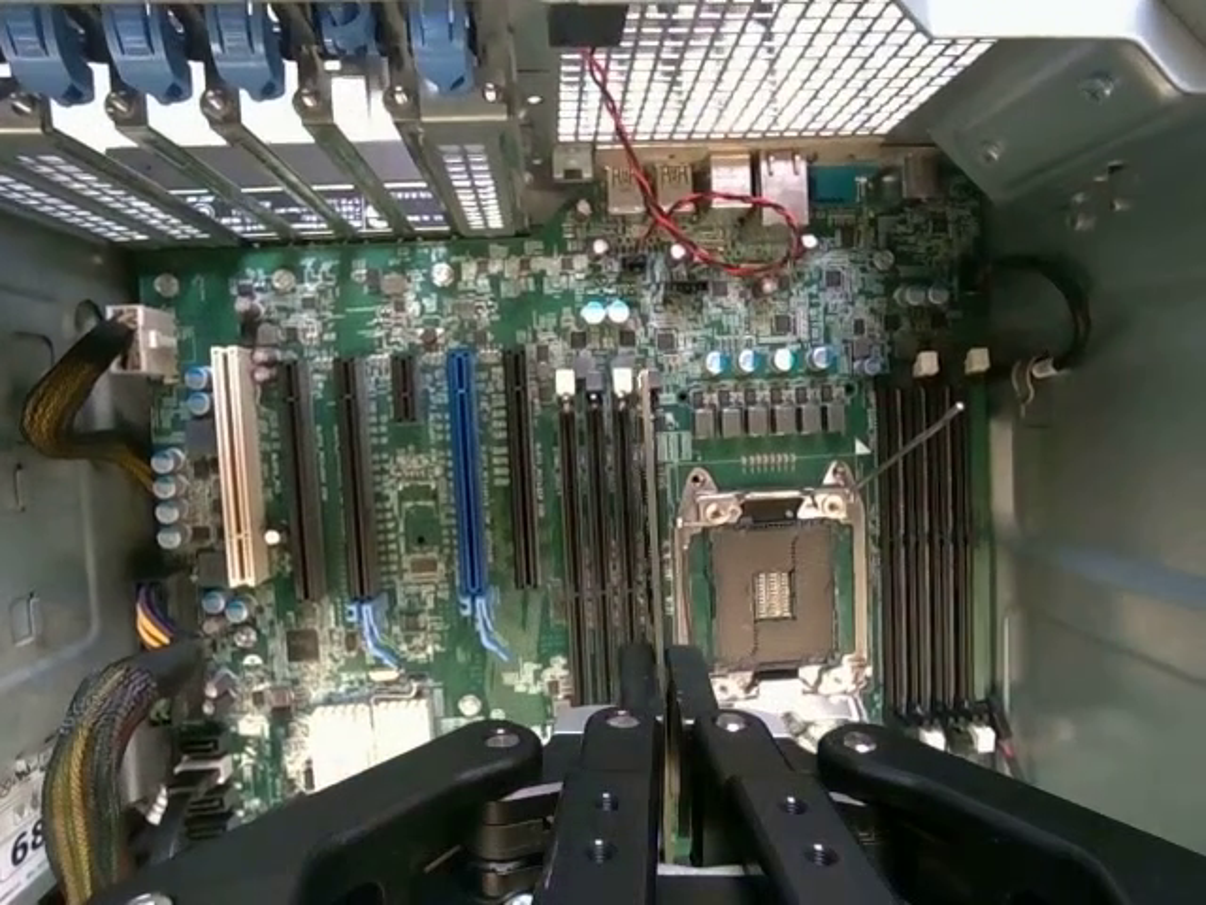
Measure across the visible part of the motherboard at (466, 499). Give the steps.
Physical size ≈ 32.2 cm
Edges: (158, 541), (984, 431)
Size in the image = √((984 − 158)² + (541 − 431)²) = 833 px
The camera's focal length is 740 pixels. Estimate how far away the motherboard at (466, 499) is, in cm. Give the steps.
Distance = focal length × physical size / size in the image = 740 × 32.2 / 833 = 28.6 cm
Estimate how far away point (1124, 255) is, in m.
0.226
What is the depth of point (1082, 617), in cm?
25.4
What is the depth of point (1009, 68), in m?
0.191
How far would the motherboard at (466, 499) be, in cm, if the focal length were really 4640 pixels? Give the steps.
Distance = focal length × physical size / size in the image = 4640 × 32.2 / 833 = 179.4 cm
